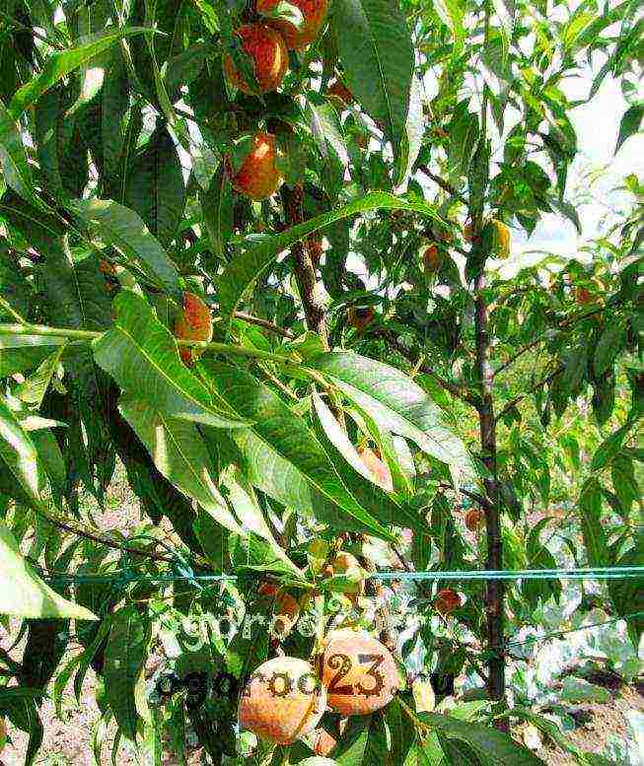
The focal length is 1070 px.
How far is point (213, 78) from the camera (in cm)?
89.6
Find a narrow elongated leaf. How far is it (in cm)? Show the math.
Position in the image: (294, 235)
Edges: (219, 284), (422, 203)
Span in the image = sqrt((422 - 219)^2 + (284 - 203)^2) = 219 px
Physical span ≈ 15.0 cm
Distance = focal length * physical span / span in the image = 1070 * 15.0 / 219 = 73.3 cm
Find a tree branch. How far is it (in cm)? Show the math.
Position in the image: (304, 266)
Edges: (286, 185), (327, 349)
Span in the image = sqrt((327 - 286)^2 + (349 - 185)^2) = 169 px
Physical span ≈ 15.4 cm
Distance = focal length * physical span / span in the image = 1070 * 15.4 / 169 = 97.5 cm
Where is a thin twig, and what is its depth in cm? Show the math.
Position in the image: (425, 368)
Edges: (376, 330), (472, 404)
Span in the image = sqrt((472 - 376)^2 + (404 - 330)^2) = 121 px
Physical span ≈ 16.8 cm
Distance = focal length * physical span / span in the image = 1070 * 16.8 / 121 = 148.6 cm
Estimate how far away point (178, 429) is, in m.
0.710
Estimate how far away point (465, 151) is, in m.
1.211
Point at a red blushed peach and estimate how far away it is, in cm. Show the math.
Position in the image: (282, 700)
Edges: (250, 731), (314, 670)
Span in the image = sqrt((314 - 250)^2 + (731 - 670)^2) = 88 px
Physical span ≈ 7.0 cm
Distance = focal length * physical span / span in the image = 1070 * 7.0 / 88 = 85.1 cm
